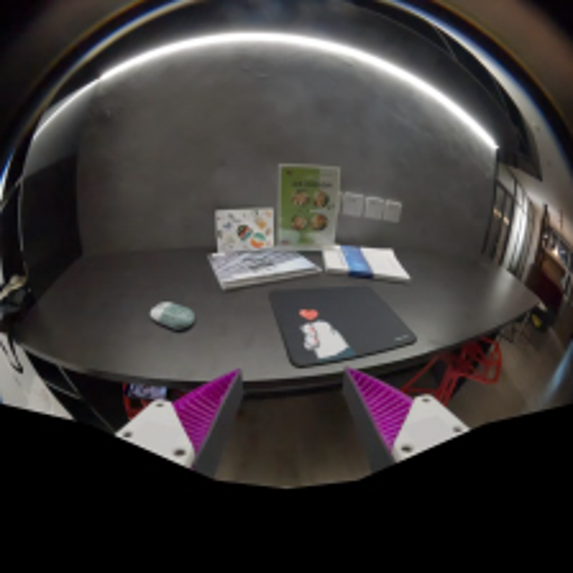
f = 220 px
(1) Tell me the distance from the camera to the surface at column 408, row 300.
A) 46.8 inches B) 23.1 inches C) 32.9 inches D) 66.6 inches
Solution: B
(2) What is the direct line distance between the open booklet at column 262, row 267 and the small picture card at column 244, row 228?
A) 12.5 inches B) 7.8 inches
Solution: B
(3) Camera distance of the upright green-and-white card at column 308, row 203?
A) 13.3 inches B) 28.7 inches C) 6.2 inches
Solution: B
